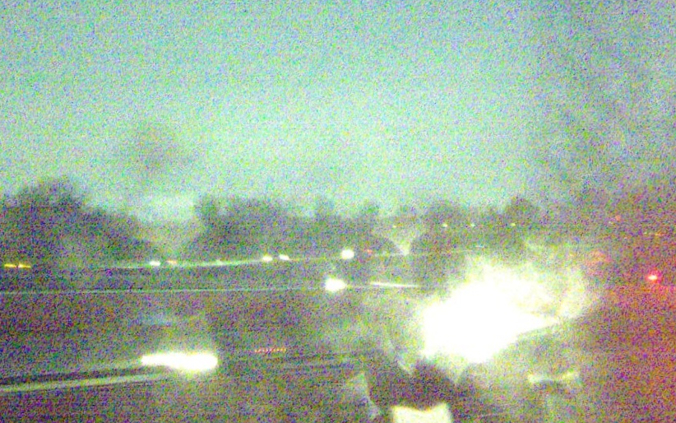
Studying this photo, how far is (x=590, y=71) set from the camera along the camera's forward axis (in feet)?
70.7

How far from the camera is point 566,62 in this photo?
1965 cm

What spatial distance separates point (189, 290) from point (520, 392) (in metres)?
2.29

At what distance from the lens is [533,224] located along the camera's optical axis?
20998 millimetres

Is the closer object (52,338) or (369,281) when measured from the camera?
(52,338)

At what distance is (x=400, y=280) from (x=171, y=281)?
1552 millimetres

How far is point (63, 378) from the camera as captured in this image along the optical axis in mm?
18900

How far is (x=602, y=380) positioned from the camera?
5643 millimetres

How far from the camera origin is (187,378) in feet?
71.4

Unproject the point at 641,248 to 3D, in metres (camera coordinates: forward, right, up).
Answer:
(20.00, 7.06, -0.84)

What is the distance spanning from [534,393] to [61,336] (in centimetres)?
306

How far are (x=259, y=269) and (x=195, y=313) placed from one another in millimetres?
443

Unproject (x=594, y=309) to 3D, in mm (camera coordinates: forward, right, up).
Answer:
(5953, 1786, -669)

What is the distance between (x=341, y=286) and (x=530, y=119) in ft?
56.0

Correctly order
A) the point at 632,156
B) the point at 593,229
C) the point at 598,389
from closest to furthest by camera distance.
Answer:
1. the point at 598,389
2. the point at 632,156
3. the point at 593,229

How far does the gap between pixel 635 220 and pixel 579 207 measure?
153 centimetres

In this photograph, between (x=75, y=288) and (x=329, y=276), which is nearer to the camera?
(x=75, y=288)

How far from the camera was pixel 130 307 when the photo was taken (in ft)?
12.7

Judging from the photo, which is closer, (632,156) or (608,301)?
(608,301)

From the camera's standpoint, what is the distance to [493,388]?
5.16m

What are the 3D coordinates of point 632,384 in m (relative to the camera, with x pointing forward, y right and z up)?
(5.88, 2.02, -1.16)

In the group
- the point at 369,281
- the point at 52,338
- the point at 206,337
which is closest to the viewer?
the point at 52,338

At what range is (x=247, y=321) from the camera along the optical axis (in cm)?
431
